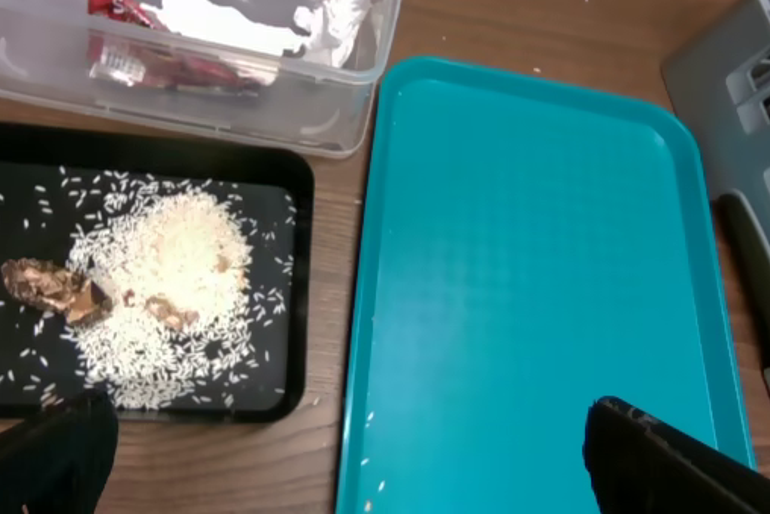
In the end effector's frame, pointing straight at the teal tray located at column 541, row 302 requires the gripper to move down.
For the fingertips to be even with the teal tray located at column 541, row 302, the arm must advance 25.3cm.
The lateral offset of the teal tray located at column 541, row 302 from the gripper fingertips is 14.7cm to the right.
